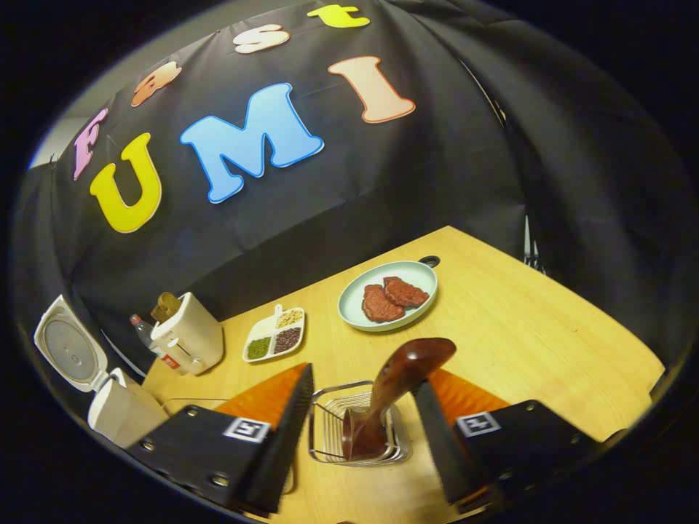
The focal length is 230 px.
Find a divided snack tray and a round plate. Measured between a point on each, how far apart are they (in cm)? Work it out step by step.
Divided snack tray: at (265, 328), depth ≈ 51.7 cm
Round plate: at (414, 271), depth ≈ 47.7 cm
Difference across the image ≈ 37.4 cm
Depth difference = 51.7 − 47.7 = 4.0 cm
Total distance = √(difference across the image² + depth difference²) = √(37.4² + 4.0²) = 37.6 cm
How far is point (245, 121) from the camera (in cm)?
45.4
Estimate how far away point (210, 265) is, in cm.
58.3
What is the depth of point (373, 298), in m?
0.458
